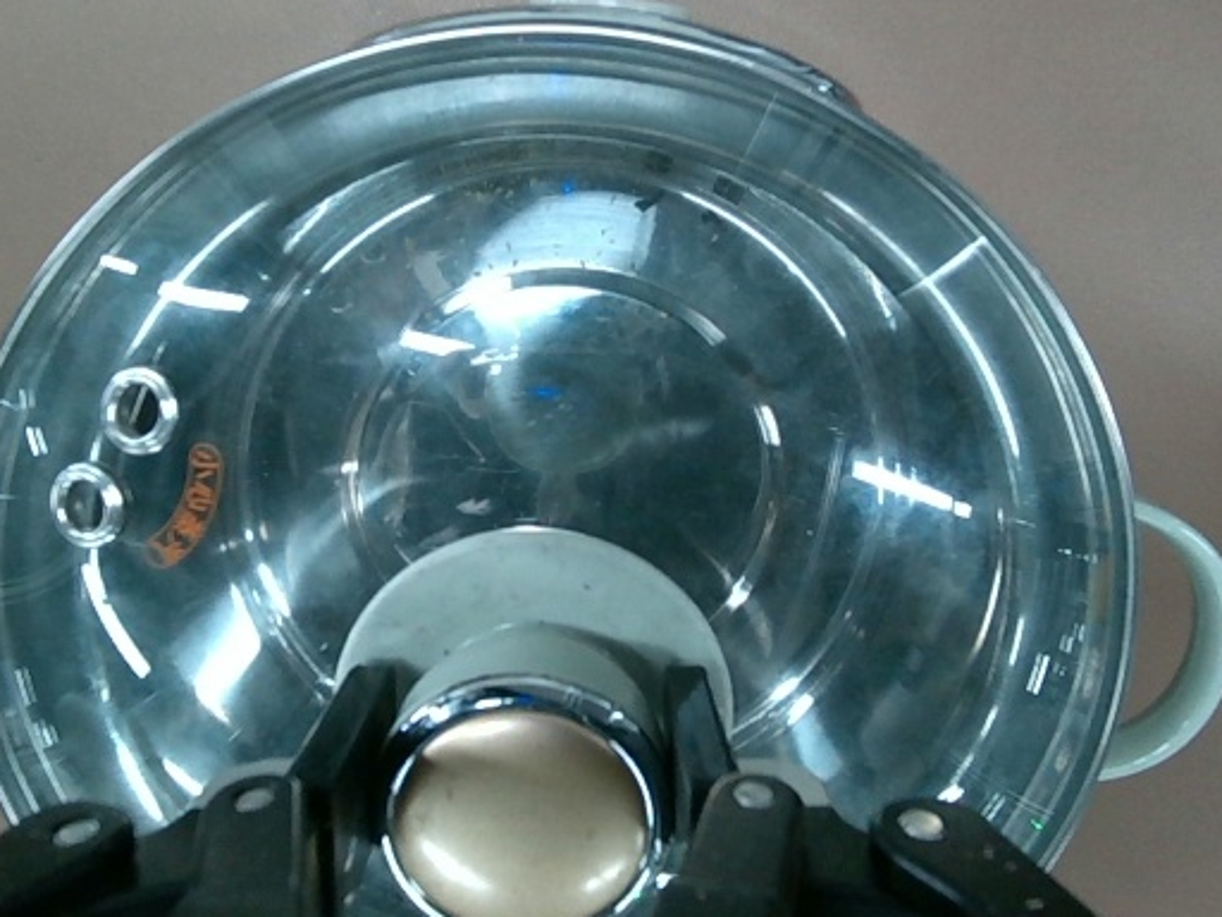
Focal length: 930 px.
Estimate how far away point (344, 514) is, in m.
0.21
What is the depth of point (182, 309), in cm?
18.7
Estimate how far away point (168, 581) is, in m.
0.20
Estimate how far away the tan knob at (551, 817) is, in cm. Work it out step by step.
Actual size: about 3.7 cm
Edge pixels: (387, 817), (650, 817)
Size in pixels = 650 - 387 = 263 px
Depth = focal length * actual size / size in pixels = 930 * 3.7 / 263 = 13.1 cm
